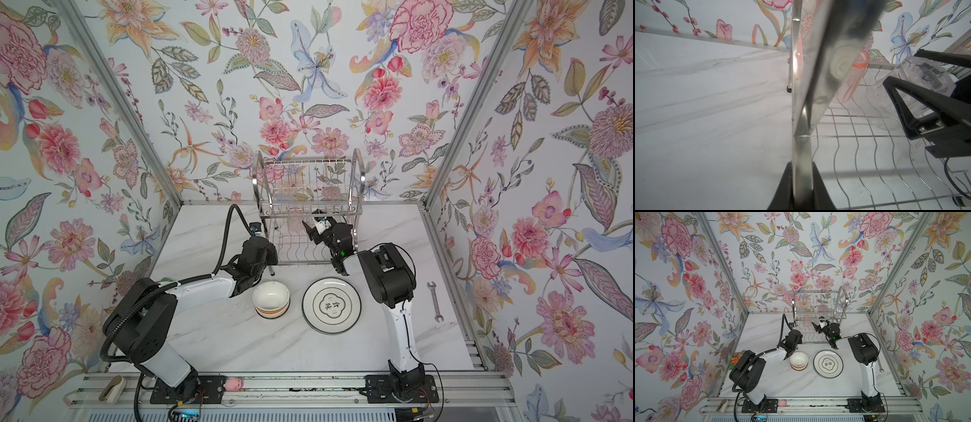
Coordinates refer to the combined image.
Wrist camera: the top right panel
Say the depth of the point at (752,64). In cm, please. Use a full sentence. From the viewpoint of this photo, the point at (752,64) is 31.8 cm away.
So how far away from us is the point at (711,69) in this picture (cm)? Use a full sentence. Measured from the camera, the point at (711,69) is 28.8 cm away.
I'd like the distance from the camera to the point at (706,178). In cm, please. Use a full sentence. Relative to the camera, the point at (706,178) sits at a depth of 17.8 cm.
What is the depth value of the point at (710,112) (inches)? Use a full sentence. The point at (710,112) lies at roughly 9.1 in from the camera.
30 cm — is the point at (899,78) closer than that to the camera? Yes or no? yes
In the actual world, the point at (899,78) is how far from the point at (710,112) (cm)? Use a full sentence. A string stretched from the point at (899,78) to the point at (710,112) would measure 32.8 cm.
